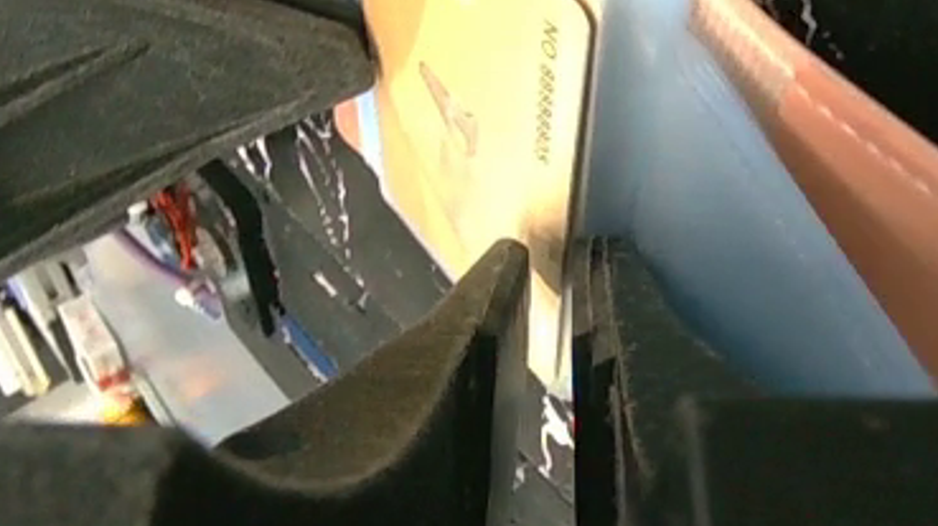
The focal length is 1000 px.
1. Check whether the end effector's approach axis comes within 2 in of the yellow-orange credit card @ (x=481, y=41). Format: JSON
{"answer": true}
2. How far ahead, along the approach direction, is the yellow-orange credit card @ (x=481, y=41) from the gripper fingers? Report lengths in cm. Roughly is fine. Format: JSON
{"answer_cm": 2}
